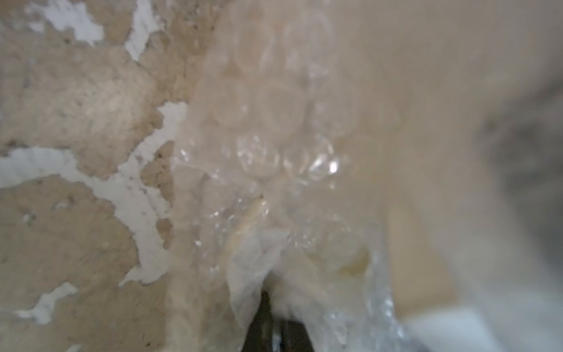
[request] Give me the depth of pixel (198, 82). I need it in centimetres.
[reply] around 7.4 centimetres
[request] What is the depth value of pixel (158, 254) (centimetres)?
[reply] around 8.1 centimetres
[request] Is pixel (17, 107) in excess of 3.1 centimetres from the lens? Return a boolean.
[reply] true
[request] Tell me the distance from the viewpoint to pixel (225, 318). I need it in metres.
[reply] around 0.088 metres
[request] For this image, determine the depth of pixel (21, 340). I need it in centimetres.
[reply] around 7.3 centimetres
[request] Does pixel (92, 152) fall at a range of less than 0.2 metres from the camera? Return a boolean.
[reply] true
